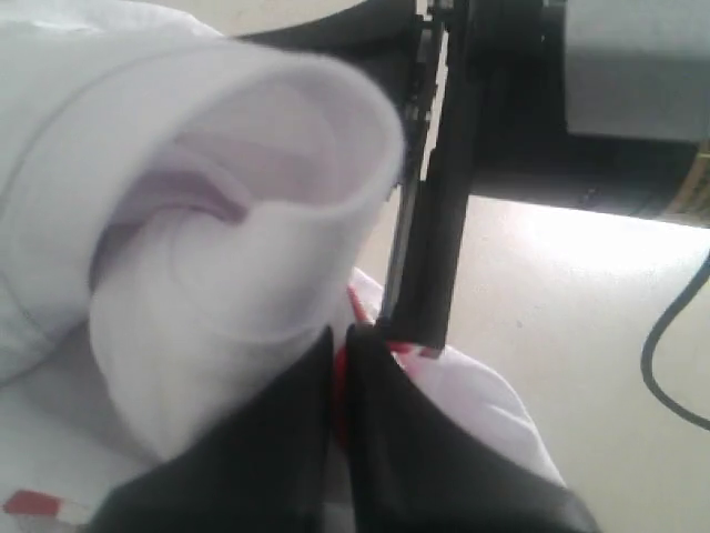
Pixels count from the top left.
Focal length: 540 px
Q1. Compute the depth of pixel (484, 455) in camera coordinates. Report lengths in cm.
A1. 6.5 centimetres

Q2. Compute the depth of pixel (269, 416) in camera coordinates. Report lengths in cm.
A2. 7.5 centimetres

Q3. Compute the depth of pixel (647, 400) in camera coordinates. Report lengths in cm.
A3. 37.3 centimetres

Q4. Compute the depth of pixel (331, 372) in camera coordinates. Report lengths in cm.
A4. 9.4 centimetres

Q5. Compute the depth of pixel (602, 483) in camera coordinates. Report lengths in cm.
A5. 31.9 centimetres

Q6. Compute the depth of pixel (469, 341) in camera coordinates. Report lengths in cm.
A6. 30.4 centimetres

